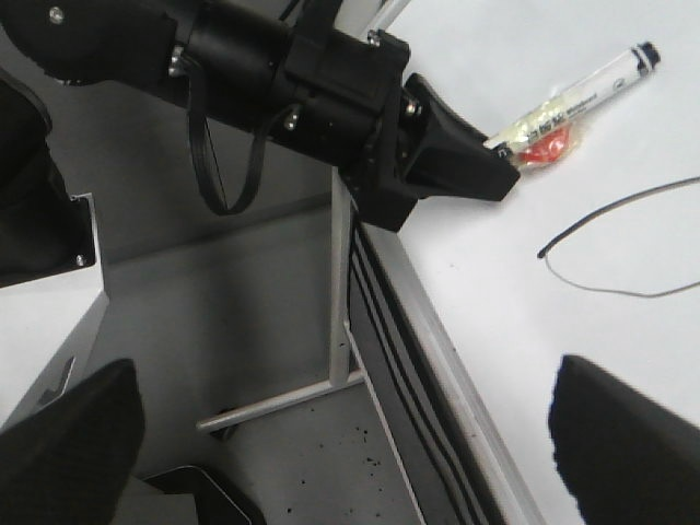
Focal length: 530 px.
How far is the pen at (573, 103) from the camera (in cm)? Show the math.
Actual span ≈ 1.5 cm
Edge pixels: (565, 90), (580, 114)
Apparent span = √((580 - 565)² + (114 - 90)²) = 28 px
Distance from the camera = focal length × actual span / apparent span = 530 × 1.5 / 28 = 28.4 cm
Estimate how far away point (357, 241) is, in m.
0.593
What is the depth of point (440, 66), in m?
0.368
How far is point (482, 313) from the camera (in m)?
0.315
